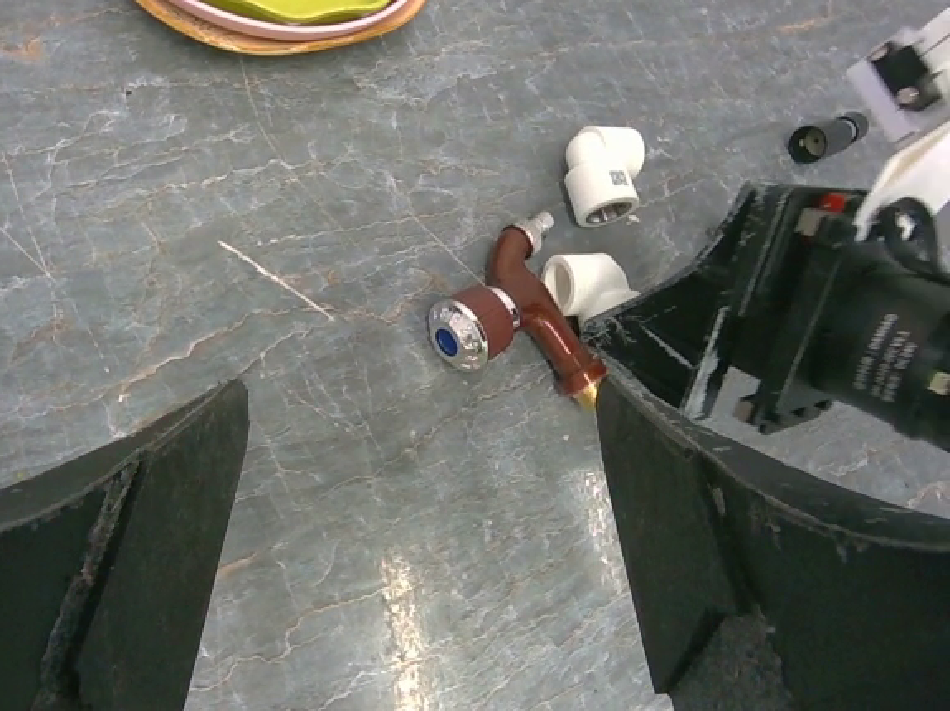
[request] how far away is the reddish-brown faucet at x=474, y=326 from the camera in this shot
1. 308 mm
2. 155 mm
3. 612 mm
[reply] 1
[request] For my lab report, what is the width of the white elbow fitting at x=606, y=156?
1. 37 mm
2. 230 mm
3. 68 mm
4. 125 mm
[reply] 1
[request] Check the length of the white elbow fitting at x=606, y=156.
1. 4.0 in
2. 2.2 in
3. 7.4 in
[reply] 2
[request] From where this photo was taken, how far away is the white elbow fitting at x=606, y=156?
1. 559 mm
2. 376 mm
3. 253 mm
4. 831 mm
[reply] 2
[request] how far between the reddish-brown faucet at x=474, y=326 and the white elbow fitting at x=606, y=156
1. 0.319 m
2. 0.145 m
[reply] 2
